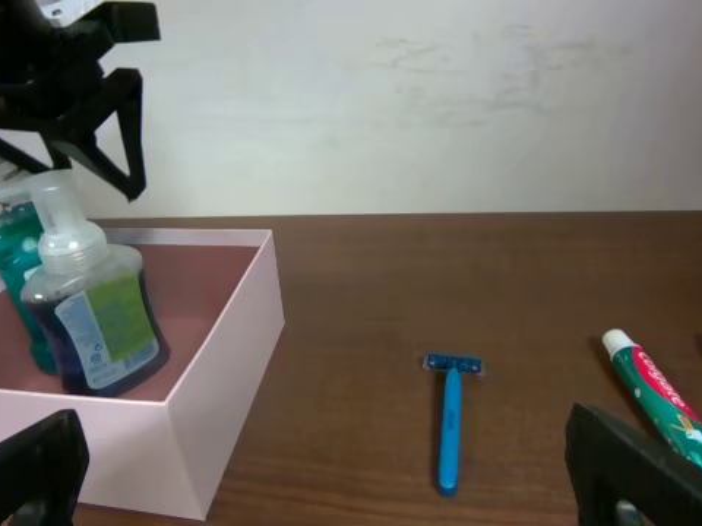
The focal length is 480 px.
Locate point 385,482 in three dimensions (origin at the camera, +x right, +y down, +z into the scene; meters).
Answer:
(0.020, 0.129, 0.281)

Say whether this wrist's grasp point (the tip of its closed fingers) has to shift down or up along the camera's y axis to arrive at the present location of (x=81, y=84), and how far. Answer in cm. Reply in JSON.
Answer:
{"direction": "up", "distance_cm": 13.3}

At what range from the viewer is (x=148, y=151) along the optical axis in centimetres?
61.3

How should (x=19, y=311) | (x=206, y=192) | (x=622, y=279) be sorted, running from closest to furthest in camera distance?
(x=19, y=311) → (x=622, y=279) → (x=206, y=192)

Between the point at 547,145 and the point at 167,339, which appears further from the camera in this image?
the point at 547,145

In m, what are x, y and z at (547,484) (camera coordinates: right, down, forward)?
(0.111, 0.126, 0.279)

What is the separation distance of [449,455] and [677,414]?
139mm

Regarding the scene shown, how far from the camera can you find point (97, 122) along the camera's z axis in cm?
25.0

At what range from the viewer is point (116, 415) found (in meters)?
0.218

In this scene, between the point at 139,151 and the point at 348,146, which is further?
the point at 348,146

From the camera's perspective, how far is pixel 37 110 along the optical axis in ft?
0.770

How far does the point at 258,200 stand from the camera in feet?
2.089

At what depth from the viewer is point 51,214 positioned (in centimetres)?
29.2

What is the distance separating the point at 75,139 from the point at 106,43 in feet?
0.198

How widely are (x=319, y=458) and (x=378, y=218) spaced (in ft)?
1.224

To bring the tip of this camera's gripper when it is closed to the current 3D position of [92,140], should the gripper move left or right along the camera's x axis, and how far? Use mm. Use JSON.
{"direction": "left", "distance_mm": 136}

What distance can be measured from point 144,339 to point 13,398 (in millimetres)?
133

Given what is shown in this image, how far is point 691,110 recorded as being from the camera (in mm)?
535

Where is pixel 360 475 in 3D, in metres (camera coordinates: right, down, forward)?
(0.005, 0.128, 0.286)

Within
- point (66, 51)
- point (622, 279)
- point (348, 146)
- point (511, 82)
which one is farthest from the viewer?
point (348, 146)

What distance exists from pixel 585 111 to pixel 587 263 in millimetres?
178

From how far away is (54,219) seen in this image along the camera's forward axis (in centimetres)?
29.5

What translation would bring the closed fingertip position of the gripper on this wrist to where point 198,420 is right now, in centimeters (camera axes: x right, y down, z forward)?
(-7.3, 4.9, 15.1)

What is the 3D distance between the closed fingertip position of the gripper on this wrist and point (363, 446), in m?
0.226

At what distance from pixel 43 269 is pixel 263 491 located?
0.685ft

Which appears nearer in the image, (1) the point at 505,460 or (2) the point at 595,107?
(1) the point at 505,460

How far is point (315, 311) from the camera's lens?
43.9cm
